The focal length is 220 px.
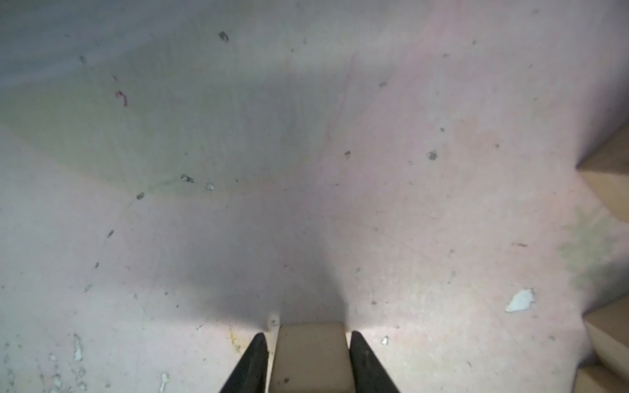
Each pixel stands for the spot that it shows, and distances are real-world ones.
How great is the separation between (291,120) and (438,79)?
0.167 feet

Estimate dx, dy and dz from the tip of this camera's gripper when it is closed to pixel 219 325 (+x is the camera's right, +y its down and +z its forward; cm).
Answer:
(-4.0, -0.2, 0.6)

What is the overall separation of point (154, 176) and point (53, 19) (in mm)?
54

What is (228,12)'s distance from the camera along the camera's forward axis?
71 millimetres

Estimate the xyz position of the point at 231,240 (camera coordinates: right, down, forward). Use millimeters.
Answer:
(-31, 12, 91)

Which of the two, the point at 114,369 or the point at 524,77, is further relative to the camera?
the point at 114,369

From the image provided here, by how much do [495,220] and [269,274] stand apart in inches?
3.60

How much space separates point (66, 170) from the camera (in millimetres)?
86

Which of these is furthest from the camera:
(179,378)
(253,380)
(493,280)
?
(179,378)

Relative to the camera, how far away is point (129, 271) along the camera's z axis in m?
0.10

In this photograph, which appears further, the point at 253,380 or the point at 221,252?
the point at 221,252

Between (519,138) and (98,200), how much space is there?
0.523 feet

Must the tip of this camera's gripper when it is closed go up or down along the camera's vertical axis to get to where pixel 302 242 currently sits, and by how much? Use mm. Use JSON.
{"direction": "up", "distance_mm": 38}

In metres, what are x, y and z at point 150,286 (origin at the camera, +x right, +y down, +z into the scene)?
(-0.070, 0.032, 0.098)

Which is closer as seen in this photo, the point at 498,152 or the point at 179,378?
the point at 498,152

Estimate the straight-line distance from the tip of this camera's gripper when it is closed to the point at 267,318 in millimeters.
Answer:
19

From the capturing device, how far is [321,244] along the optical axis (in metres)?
0.09

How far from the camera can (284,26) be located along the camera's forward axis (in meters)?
0.07

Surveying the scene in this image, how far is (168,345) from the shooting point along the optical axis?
0.11 meters

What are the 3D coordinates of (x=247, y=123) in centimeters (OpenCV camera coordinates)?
(-2.2, -2.9, 7.9)

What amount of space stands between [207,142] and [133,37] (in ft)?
0.12

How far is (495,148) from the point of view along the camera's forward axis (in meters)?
0.08

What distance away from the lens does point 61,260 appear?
0.316ft

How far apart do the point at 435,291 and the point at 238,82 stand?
0.11 metres

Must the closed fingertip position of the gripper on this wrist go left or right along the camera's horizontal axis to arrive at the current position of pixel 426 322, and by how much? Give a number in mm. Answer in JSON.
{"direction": "right", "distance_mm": 52}

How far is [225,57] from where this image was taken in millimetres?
74

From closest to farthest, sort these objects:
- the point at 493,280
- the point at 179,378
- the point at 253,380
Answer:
the point at 253,380
the point at 493,280
the point at 179,378
